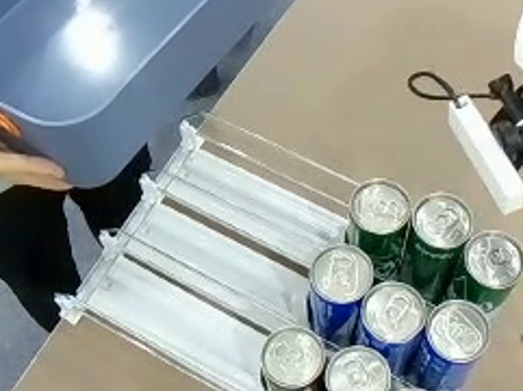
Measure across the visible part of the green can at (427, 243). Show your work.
Real span ~ 4.7 cm
Edge pixels: (408, 235), (460, 257)
Span in the image = sqrt((460 - 408)**2 + (257 - 235)**2) = 56 px
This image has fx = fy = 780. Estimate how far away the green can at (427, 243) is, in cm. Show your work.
Depth = focal length * real span / span in the image = 780 * 4.7 / 56 = 65.5 cm
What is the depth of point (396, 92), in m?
0.858
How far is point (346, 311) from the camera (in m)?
0.626
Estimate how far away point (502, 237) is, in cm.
62.5
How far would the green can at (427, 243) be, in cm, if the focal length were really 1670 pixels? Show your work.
Depth = focal length * real span / span in the image = 1670 * 4.7 / 56 = 140.2 cm
